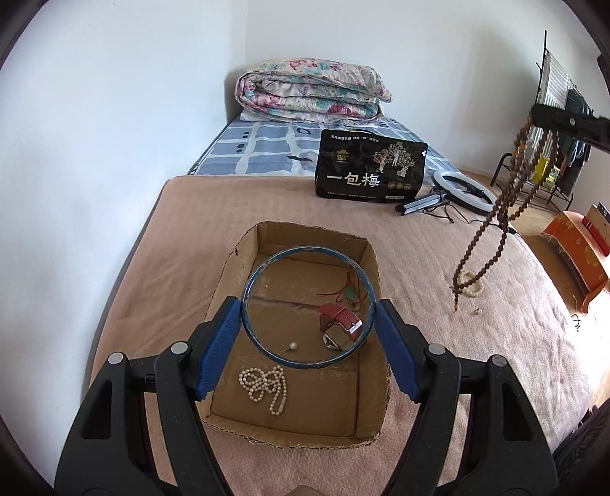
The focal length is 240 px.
Depth of pixel x=117, y=168 from the viewer? Measure in cm.
Answer: 28.6 cm.
How far away does pixel x=358, y=57 sit from the point where this was shot? Measure in cm.
Answer: 116.0 cm.
Tell me the distance between pixel x=431, y=290 and pixel x=117, y=168. Measure in cm.
Answer: 55.7 cm.
If I'm looking through this camera, how far away is pixel x=176, y=232? Measure in cm.
Answer: 37.8 cm.
how about pixel x=455, y=107, is it farther than 70 cm from the camera
Answer: Yes.
How far back from the lens is pixel x=310, y=74? Measure in cm.
Answer: 84.2 cm.
